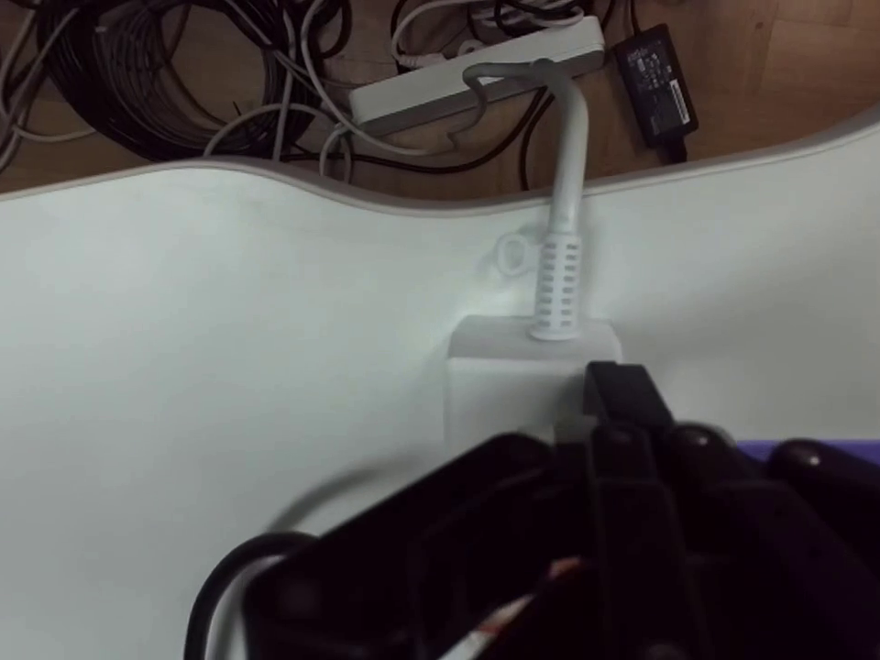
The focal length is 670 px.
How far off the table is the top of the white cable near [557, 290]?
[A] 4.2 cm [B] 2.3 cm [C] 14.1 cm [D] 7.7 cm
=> B
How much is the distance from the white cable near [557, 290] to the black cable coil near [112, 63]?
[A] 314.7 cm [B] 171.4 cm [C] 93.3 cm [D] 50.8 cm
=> C
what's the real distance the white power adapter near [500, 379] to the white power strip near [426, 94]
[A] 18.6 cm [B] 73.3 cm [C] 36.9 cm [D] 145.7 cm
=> B
